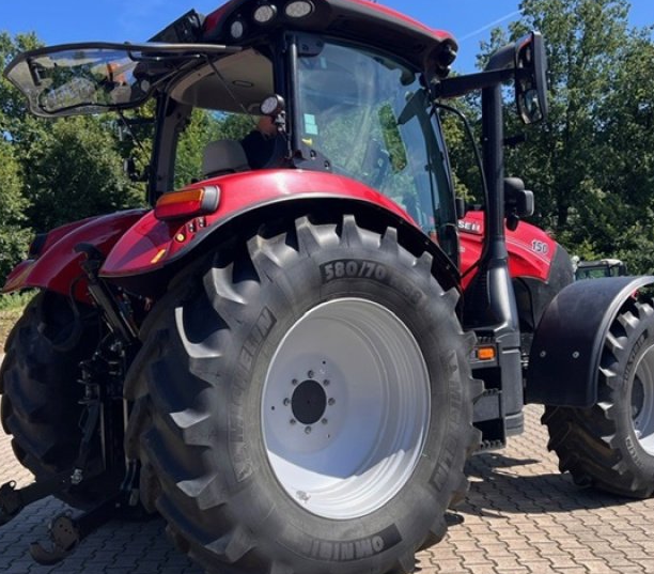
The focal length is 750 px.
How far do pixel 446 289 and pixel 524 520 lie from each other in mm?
1463

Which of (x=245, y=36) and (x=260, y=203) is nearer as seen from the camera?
(x=260, y=203)

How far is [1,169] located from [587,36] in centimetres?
2648

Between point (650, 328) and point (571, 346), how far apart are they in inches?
25.6

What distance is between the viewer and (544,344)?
4.49 metres

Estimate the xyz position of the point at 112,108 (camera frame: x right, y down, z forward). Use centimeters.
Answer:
(-120, -100, 430)

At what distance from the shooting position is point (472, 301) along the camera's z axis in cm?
441

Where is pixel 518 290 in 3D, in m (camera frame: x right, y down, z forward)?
(1.31, 0.02, 5.13)

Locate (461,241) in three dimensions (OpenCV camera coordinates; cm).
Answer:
(83, -28, 464)

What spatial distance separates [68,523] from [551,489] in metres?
3.22

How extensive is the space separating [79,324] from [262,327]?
155cm

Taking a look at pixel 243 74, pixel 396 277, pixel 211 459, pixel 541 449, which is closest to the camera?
pixel 211 459

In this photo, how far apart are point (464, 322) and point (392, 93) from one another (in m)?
1.37

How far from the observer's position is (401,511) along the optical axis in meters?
3.18

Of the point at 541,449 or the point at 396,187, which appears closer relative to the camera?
the point at 396,187

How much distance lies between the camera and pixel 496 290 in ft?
14.2

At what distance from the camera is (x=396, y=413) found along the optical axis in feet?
11.4

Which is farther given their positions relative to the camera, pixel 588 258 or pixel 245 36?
pixel 588 258

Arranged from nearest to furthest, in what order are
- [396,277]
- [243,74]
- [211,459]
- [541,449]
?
1. [211,459]
2. [396,277]
3. [243,74]
4. [541,449]

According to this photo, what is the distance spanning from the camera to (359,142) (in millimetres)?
3967

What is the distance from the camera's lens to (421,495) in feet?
10.7

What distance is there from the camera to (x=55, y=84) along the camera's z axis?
12.6 ft

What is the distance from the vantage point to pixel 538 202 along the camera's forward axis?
3460 centimetres
